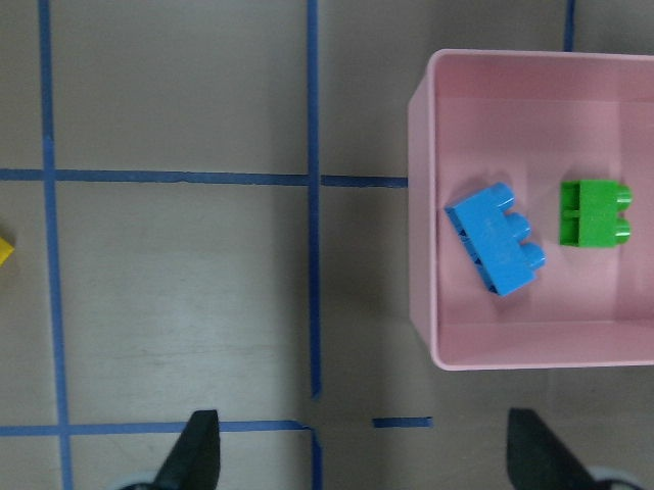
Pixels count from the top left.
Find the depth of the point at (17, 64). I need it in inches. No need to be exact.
Approximately 17in.
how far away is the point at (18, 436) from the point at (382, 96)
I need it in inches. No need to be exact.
Approximately 19in.
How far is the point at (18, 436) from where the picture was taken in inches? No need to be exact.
Approximately 18in.
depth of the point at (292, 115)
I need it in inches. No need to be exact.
Approximately 17in.
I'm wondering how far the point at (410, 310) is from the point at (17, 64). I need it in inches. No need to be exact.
Approximately 17in.
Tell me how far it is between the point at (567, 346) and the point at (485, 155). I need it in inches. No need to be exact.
Approximately 7in.
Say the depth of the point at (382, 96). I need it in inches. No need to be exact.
Approximately 18in.
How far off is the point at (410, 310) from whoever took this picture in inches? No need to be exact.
Approximately 18in.
